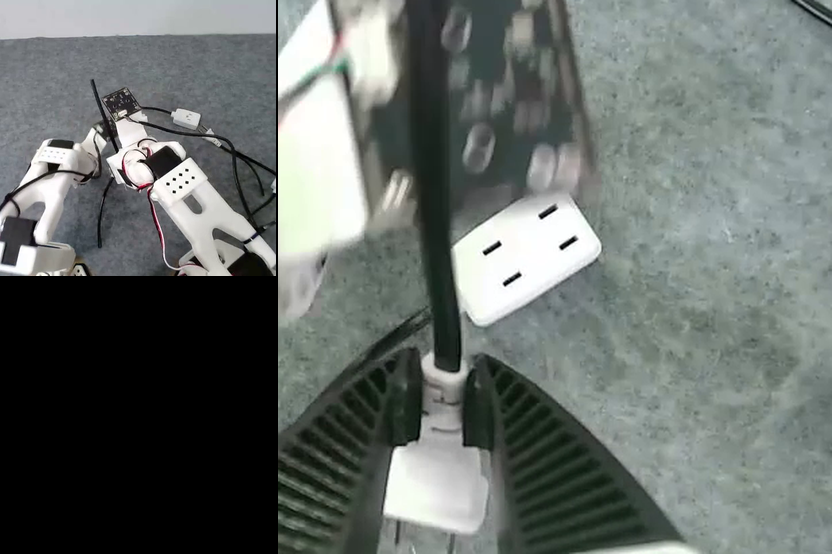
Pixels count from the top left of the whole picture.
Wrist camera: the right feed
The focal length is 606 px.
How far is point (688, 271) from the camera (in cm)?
21.2
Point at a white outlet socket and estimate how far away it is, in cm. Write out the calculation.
Pixel: (525, 257)
Edge pixels: (493, 216), (543, 293)
Size in the image = √((543 - 493)² + (293 - 216)²) = 92 px
True size ≈ 3.0 cm
Distance = focal length × true size / size in the image = 606 × 3.0 / 92 = 19.8 cm
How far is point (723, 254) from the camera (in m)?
0.21
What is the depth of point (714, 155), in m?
0.21
